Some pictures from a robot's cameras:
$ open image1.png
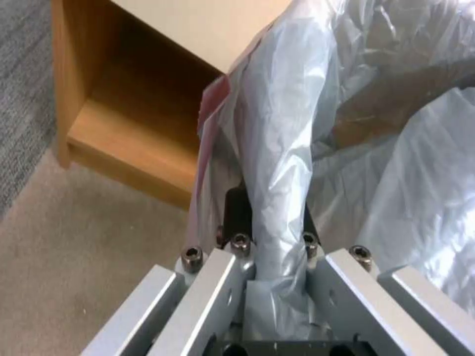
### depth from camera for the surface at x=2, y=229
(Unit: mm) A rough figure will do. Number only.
347

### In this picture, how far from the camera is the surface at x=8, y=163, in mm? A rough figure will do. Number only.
385

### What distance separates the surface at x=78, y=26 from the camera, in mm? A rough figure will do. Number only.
306

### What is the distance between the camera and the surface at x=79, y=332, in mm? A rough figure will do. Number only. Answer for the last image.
339

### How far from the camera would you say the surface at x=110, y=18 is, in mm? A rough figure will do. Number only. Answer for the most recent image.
420

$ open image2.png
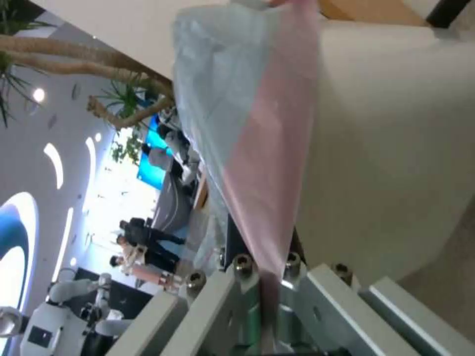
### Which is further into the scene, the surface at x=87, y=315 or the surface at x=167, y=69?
surface at x=87, y=315

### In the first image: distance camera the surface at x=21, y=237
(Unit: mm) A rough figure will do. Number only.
353

